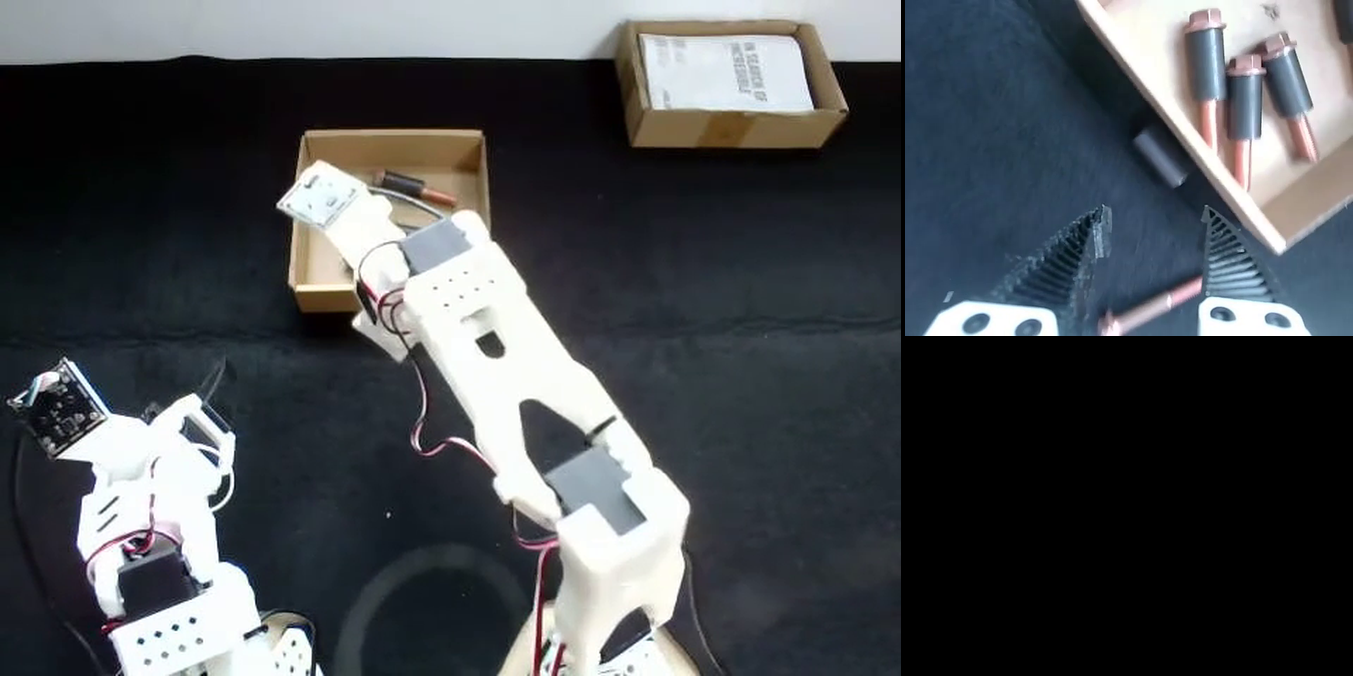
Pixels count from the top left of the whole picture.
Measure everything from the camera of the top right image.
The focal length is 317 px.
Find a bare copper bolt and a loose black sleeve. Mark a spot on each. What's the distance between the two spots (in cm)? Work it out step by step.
Bare copper bolt: pixel (1150, 311), depth ≈ 19.9 cm
Loose black sleeve: pixel (1160, 157), depth ≈ 17.8 cm
Difference across the image ≈ 9.5 cm
Depth difference = 19.9 − 17.8 = 2.1 cm
Distance = √(difference across the image² + depth difference²) = √(9.5² + 2.1²) = 9.7 cm
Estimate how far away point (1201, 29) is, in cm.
16.8
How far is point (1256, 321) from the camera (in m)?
0.07
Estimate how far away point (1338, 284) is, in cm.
20.7
